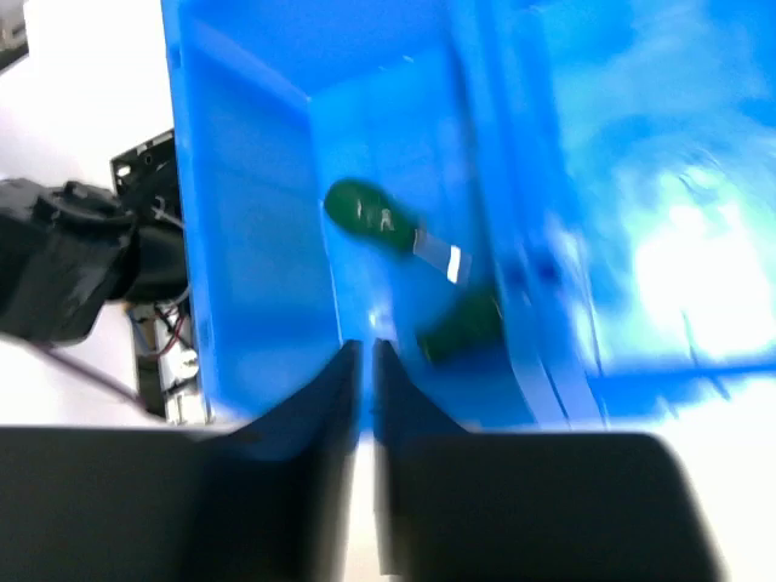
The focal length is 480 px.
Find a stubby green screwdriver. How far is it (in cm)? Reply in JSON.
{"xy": [359, 206], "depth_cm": 27.3}
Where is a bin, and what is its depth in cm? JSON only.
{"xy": [583, 142], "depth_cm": 24.8}
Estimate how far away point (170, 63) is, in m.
0.228
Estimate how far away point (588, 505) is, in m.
0.031
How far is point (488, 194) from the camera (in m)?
0.160
